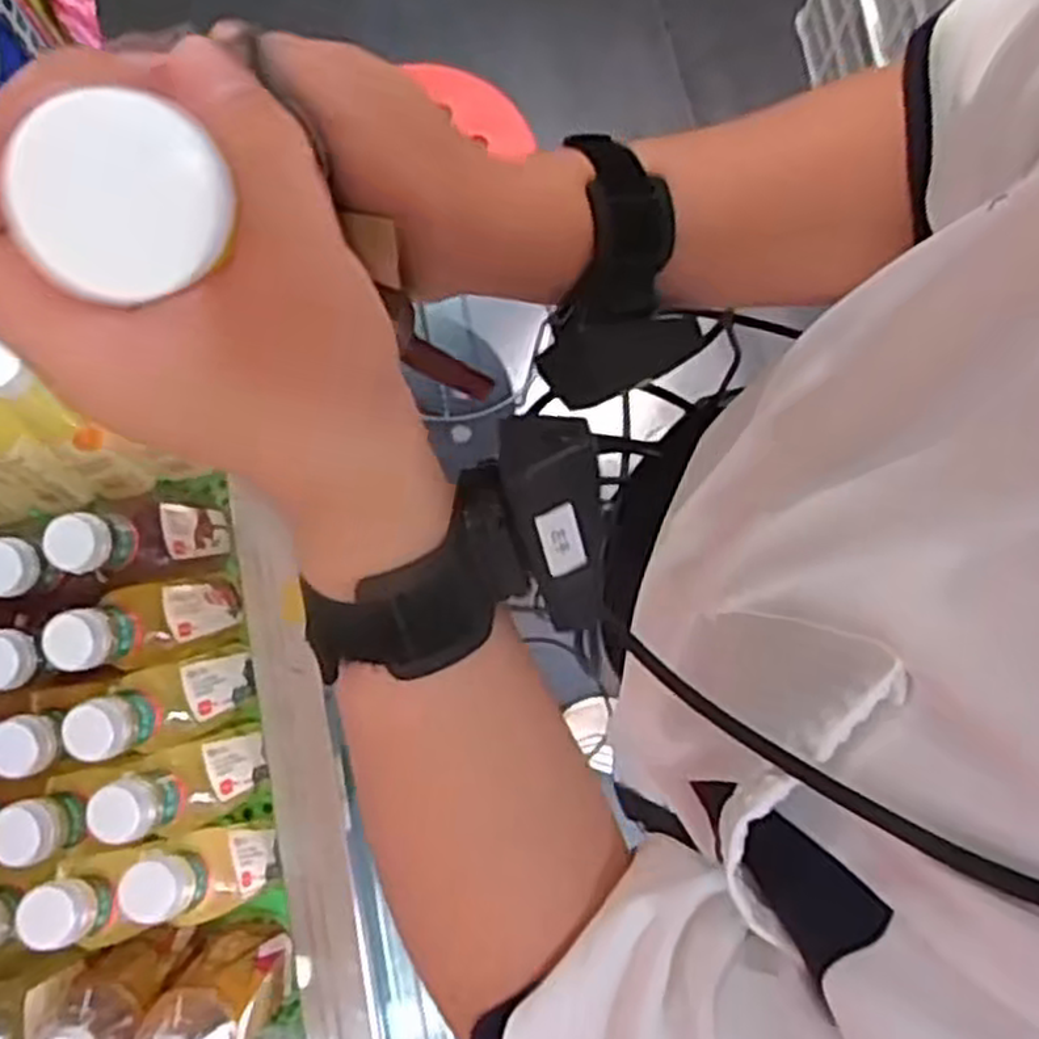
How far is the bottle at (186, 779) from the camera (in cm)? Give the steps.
Opposite edges: (85, 814), (266, 764)
Physical span ≈ 14.2 cm
Apparent span = √((266 - 85)² + (814 - 764)²) = 188 px
Focal length ≈ 940 px
Depth = focal length × physical span / apparent span = 940 × 14.2 / 188 = 71.0 cm
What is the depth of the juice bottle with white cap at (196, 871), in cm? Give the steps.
Opposite edges: (117, 907), (275, 850)
Physical span ≈ 12.2 cm
Apparent span = √((275 - 117)² + (907 - 850)²) = 168 px
Depth = focal length × physical span / apparent span = 940 × 12.2 / 168 = 68.3 cm
